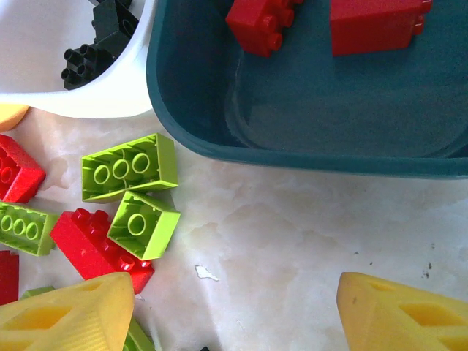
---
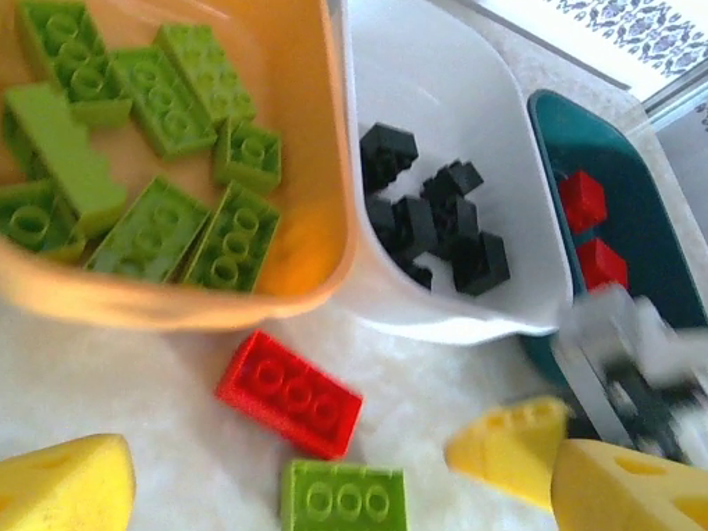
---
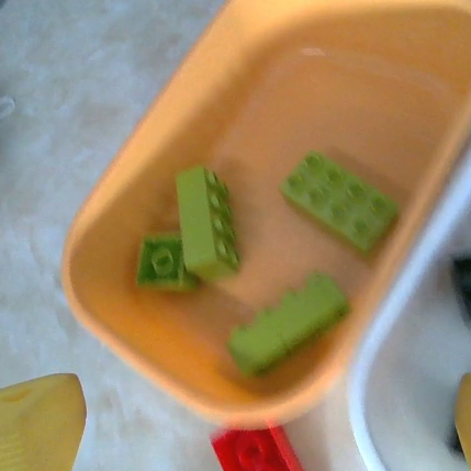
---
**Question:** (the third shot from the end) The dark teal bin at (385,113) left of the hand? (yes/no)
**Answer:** No.

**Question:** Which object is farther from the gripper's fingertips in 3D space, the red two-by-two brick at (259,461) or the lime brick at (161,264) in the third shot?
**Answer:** The lime brick.

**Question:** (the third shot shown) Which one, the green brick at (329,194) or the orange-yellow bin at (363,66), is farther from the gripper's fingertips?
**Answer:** The orange-yellow bin.

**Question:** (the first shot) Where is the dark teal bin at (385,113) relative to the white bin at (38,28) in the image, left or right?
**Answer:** Right.

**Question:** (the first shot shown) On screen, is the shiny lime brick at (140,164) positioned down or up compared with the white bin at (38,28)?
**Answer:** Down.

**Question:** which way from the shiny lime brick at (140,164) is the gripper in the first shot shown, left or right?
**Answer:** Right.

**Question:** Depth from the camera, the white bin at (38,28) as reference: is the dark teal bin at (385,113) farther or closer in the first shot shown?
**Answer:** Closer.

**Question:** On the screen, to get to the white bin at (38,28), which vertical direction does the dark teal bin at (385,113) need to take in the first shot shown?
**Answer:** Up.

